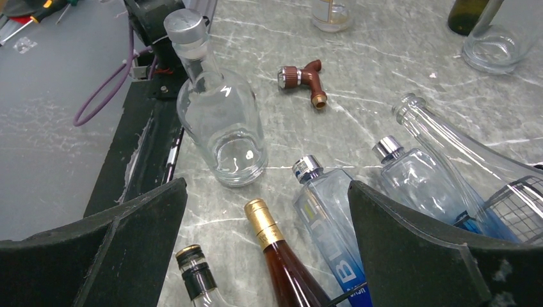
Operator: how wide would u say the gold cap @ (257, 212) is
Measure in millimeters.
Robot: 26 mm.
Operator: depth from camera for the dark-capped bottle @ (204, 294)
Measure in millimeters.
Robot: 280 mm.
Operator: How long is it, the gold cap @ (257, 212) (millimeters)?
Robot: 58 mm.
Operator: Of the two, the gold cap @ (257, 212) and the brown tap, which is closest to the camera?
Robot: The gold cap.
